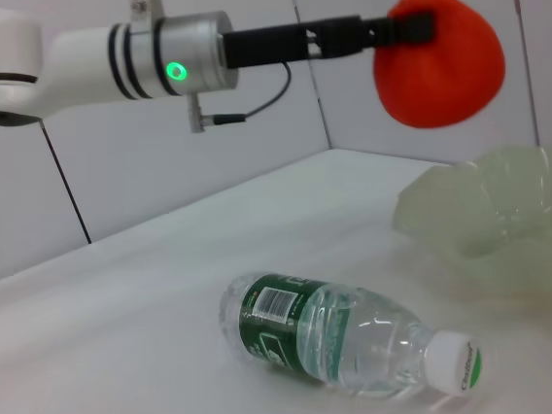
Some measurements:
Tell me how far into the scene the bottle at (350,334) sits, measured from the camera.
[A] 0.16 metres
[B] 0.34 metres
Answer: B
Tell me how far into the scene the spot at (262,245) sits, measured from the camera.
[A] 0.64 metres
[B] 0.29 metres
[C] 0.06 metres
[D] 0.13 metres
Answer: A
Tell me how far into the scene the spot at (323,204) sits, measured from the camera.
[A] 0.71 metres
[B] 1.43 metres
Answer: A
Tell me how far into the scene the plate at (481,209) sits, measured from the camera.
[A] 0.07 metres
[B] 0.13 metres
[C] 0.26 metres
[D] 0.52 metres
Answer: D
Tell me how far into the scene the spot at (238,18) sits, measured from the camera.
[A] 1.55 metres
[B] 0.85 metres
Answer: B
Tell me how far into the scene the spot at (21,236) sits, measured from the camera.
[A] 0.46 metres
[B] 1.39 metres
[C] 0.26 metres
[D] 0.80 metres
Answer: D
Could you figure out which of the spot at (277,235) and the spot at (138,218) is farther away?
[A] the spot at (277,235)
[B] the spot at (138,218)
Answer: B
